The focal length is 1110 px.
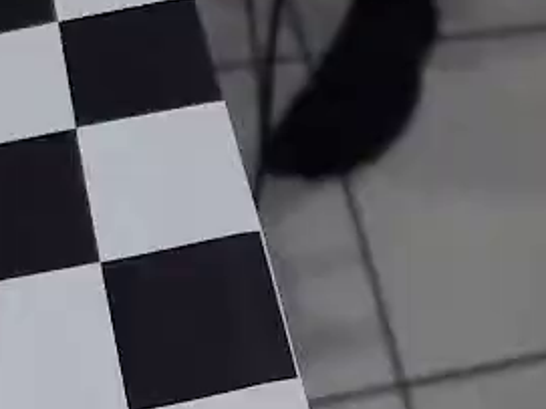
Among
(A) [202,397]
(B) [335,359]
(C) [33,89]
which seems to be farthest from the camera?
(B) [335,359]

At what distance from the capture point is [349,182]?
0.965 meters

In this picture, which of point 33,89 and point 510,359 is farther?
point 510,359

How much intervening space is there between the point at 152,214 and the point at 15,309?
21 mm

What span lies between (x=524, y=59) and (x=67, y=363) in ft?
3.221

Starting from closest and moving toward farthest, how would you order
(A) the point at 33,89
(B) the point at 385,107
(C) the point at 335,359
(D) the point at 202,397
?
(D) the point at 202,397, (A) the point at 33,89, (C) the point at 335,359, (B) the point at 385,107

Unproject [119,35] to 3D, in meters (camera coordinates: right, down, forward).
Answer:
(-0.022, -0.024, 0.155)

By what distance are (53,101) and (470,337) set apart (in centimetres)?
78.6

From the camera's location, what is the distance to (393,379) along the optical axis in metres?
0.877

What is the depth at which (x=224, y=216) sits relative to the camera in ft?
0.461

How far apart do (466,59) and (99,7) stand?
924 mm

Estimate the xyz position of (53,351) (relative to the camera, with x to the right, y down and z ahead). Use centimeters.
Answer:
(-2.6, 1.7, 13.0)

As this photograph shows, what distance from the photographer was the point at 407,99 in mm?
1017

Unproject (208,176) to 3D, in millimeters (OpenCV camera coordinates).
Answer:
(-8, -4, 143)

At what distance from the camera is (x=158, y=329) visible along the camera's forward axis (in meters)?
0.132

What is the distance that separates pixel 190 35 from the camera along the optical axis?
6.13 inches

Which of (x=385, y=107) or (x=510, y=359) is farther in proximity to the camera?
(x=385, y=107)

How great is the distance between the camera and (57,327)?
13.2 centimetres

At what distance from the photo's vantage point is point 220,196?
142 mm

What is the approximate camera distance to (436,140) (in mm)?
997

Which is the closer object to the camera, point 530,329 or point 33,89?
point 33,89

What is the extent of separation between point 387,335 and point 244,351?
776mm

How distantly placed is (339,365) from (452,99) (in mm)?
292
